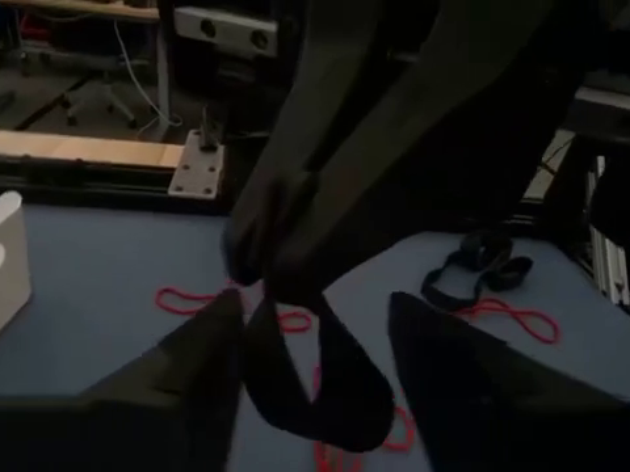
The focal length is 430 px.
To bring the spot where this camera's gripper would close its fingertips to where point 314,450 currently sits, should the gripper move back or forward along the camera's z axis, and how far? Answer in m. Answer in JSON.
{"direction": "forward", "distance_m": 0.141}

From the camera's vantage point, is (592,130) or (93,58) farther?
(93,58)

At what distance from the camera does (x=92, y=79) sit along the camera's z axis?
326.6cm

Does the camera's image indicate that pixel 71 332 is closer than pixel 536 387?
No

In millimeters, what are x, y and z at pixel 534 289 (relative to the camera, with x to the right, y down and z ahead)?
(213, 52, 429)

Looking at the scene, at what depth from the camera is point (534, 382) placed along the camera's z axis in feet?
0.214

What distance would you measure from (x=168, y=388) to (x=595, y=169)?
52.3 centimetres

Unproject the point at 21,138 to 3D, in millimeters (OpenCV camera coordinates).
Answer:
(-388, -130, 530)

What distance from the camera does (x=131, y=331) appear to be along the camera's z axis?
0.989ft

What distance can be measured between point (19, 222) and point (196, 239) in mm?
161

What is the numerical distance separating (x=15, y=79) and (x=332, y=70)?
13.224 ft

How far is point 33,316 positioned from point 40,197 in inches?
6.86

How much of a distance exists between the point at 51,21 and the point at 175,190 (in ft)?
9.152

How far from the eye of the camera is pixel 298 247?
7.2 centimetres

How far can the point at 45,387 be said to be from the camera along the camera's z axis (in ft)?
0.830

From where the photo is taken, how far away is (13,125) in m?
2.459

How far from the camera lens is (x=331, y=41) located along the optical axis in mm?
95

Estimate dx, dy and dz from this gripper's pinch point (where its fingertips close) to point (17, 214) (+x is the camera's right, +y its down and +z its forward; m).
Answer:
(-0.202, -0.035, 0.160)

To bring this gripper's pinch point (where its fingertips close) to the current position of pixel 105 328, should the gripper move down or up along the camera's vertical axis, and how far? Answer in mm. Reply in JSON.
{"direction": "down", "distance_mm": 48}

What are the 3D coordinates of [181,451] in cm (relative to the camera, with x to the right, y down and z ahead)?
(-1.9, 3.0, 5.7)

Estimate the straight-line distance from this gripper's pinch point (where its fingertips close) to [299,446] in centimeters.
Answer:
17.7

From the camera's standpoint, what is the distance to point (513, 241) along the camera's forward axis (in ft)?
1.641

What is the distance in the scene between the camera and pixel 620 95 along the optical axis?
105 mm

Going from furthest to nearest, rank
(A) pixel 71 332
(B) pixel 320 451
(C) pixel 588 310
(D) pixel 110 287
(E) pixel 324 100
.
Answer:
(C) pixel 588 310
(D) pixel 110 287
(A) pixel 71 332
(B) pixel 320 451
(E) pixel 324 100

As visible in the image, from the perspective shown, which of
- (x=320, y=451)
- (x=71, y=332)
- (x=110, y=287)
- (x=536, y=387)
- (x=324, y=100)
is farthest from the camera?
(x=110, y=287)

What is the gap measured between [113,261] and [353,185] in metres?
0.343

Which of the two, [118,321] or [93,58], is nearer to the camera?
[118,321]
